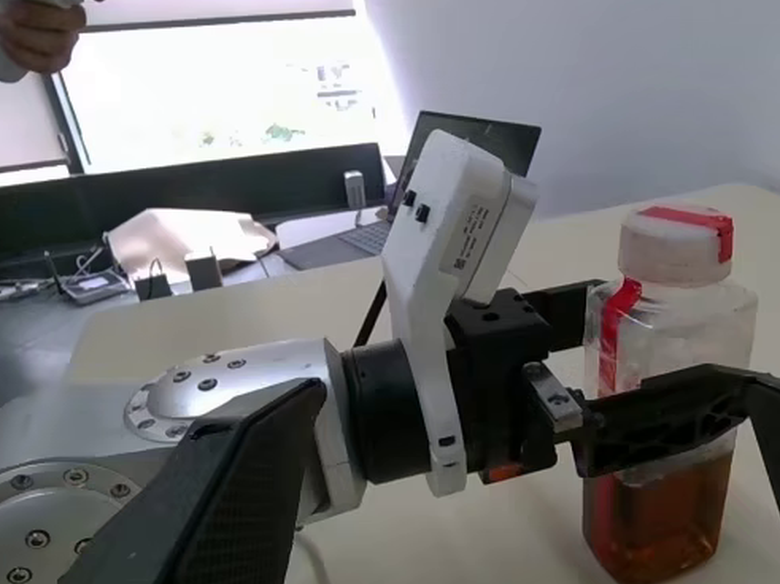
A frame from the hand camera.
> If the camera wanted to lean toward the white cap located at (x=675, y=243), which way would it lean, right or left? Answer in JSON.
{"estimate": "right"}
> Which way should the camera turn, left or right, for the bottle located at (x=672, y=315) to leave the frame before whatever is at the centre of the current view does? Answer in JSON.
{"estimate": "left"}
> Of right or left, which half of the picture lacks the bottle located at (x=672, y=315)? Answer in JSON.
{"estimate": "left"}
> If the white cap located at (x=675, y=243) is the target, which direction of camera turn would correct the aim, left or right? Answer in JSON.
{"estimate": "right"}
